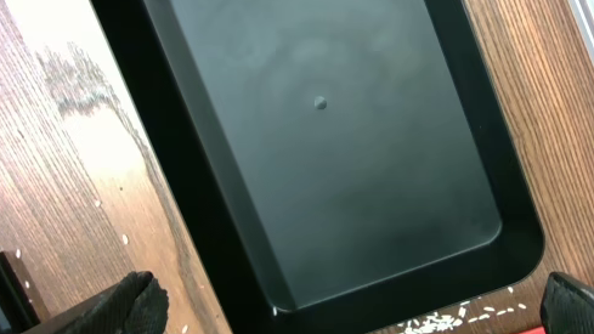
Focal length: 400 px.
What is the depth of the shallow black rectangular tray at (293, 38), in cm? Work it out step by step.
Real size ≈ 19.3 cm
Edges: (159, 158), (477, 45)
Apparent size = sqrt((477 - 159)^2 + (158 - 45)^2) = 337 px
Distance = focal length * real size / apparent size = 400 * 19.3 / 337 = 22.9 cm
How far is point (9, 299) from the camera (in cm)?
27.4
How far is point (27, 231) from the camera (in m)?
0.277
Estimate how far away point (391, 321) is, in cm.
23.0
